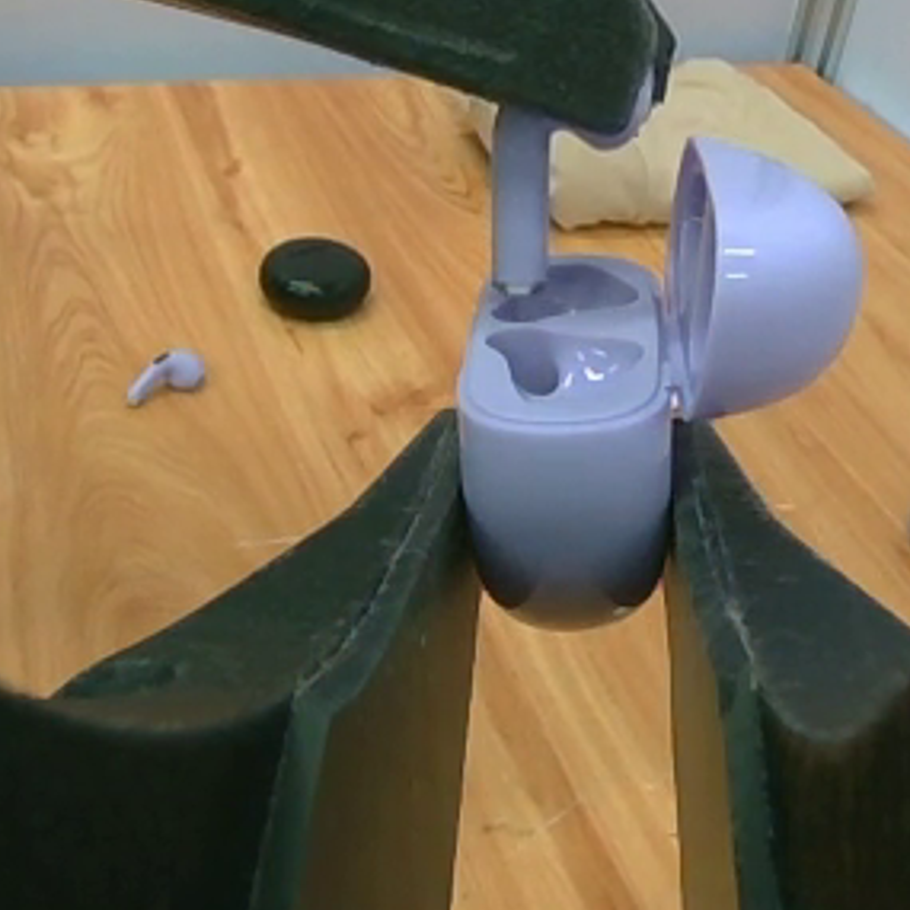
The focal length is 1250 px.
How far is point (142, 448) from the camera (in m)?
0.466
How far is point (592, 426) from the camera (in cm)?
11.0
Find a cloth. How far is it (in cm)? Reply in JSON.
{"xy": [621, 186], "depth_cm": 65.9}
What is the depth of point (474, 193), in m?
0.681
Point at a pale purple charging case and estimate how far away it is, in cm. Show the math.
Location: (585, 368)
Edge pixels: (477, 556), (783, 167)
Apparent size = sqrt((783 - 477)^2 + (556 - 167)^2) = 495 px
True size ≈ 4.7 cm
Depth = focal length * true size / apparent size = 1250 * 4.7 / 495 = 11.9 cm
